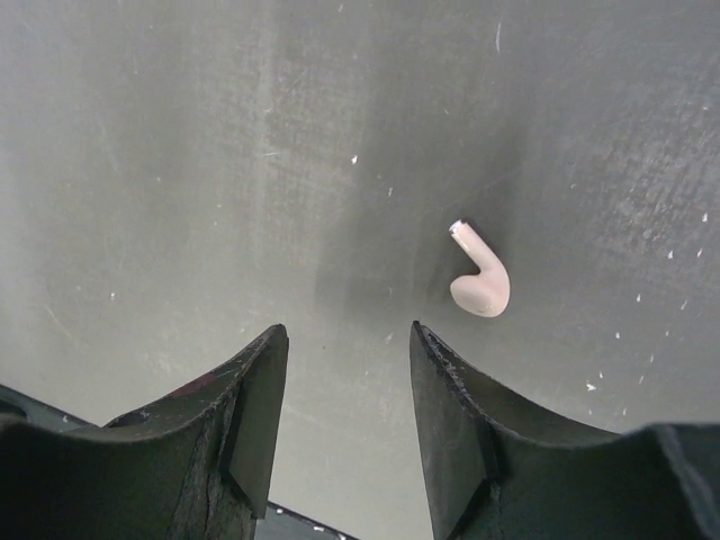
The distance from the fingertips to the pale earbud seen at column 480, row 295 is 0.045 m.
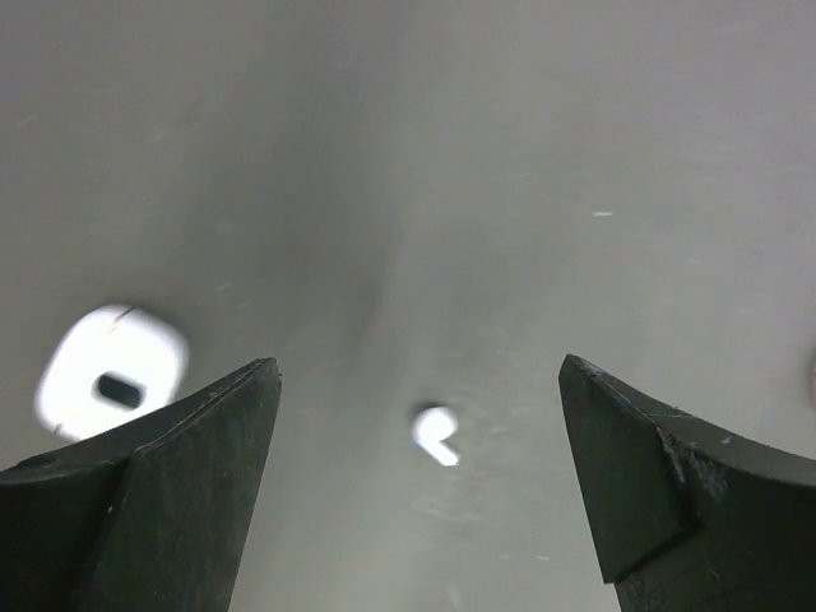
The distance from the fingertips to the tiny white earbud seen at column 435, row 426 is 0.096 m.
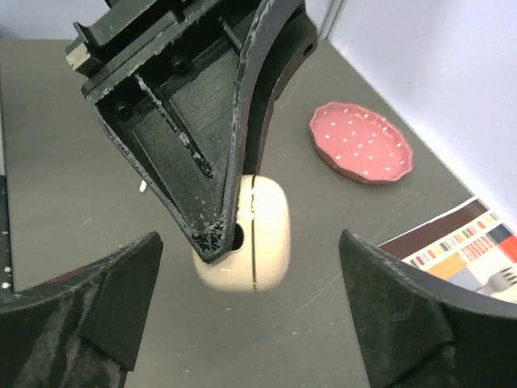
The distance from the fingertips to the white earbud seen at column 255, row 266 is 0.016 m.
